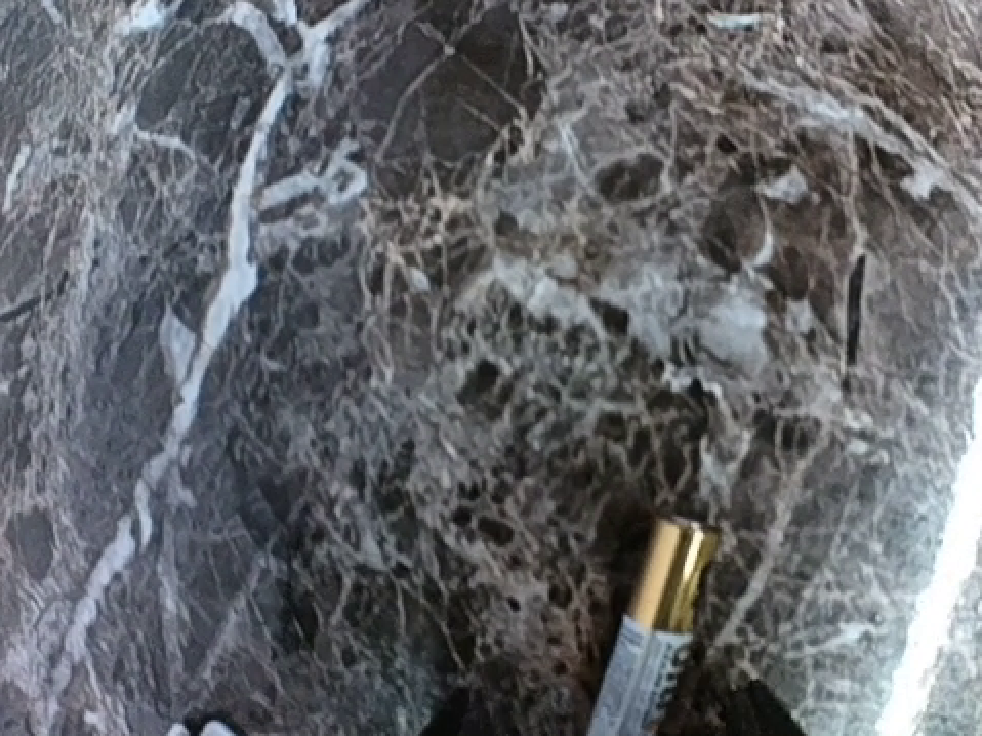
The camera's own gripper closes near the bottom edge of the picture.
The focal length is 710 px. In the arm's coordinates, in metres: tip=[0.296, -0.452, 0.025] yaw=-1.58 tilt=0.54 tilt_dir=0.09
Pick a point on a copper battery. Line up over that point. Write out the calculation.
Copper battery: at (648, 657)
Going straight down, the gripper lands at: (611, 709)
Gap right in the image ≈ 0.006 m
Gap up in the image ≈ 0.010 m
Image right, in the arm's axes = (cos(yaw), sin(yaw)) = (cos(-1.58), sin(-1.58)) = (-0.009, -1.000)
Image up, in the arm's axes = (-sin(yaw), cos(yaw)) = (1.000, -0.009)
Move = gap right × image right + gap up × image up = 0.006 × (-0.009, -1.000) + 0.010 × (1.000, -0.009) = (0.010, -0.006) m
Target = tip + move = (0.296, -0.452) + (0.010, -0.006) = (0.306, -0.458) m
Distance to move = √(0.010² + (-0.006)²) = 0.012 m
Lined up to begin with (within 0.02 m)? 0.012 < 0.02, so yes
